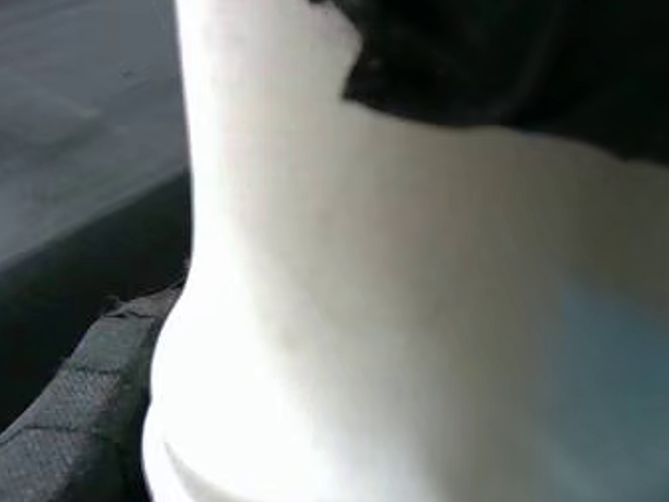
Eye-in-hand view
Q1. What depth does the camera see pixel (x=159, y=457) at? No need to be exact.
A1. Approximately 0.07 m.

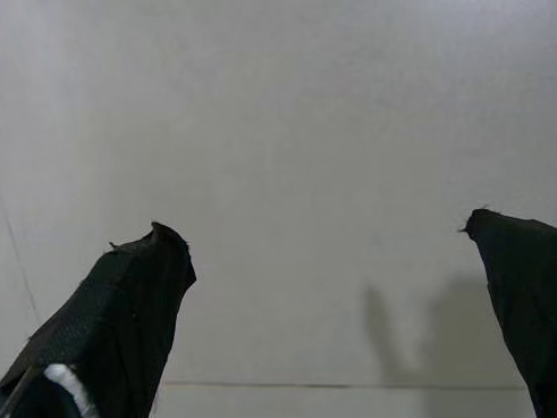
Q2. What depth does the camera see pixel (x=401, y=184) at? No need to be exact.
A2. Approximately 0.34 m.

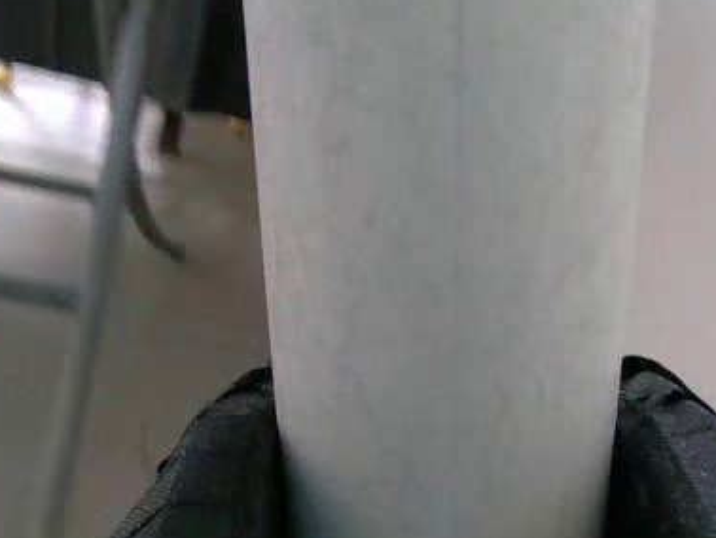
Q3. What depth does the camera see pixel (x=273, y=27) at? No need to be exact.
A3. Approximately 0.06 m.

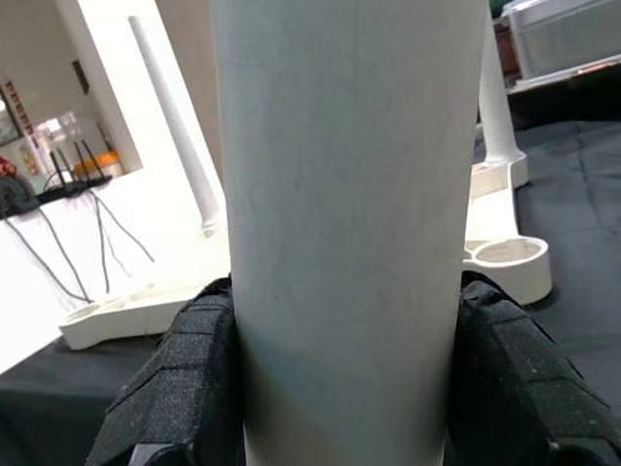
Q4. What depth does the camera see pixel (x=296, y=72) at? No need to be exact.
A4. Approximately 0.06 m.

